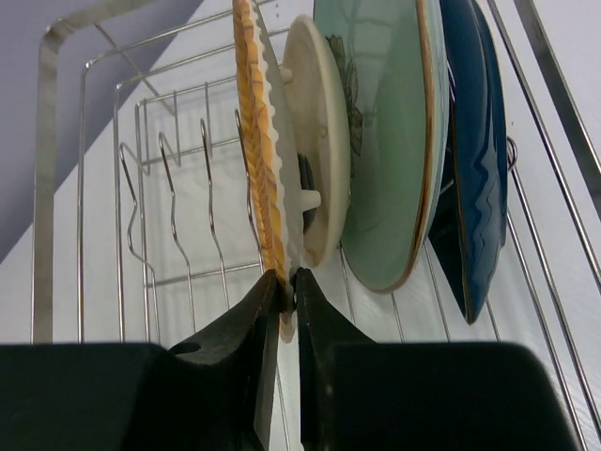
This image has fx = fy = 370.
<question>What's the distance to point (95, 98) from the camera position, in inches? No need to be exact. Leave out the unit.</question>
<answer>15</answer>
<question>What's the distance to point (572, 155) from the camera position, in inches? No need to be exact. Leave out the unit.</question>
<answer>11</answer>
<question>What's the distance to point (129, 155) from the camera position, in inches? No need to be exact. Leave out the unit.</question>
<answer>14</answer>
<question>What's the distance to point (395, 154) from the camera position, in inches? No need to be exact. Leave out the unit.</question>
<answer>5</answer>
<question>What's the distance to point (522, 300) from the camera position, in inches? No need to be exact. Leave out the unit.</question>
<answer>10</answer>
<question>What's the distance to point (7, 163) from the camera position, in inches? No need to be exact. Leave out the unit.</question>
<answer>13</answer>
